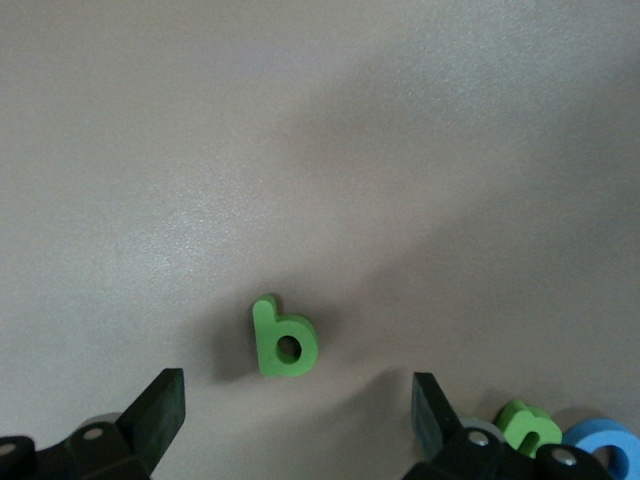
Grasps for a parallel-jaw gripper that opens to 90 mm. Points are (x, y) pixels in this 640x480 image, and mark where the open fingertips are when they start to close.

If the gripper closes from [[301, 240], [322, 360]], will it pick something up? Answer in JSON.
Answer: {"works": false, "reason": "finger_hits_object"}

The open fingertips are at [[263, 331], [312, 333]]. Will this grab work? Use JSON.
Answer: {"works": false, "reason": "too_narrow"}

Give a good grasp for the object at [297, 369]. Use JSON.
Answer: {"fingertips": [[232, 333], [344, 331]]}

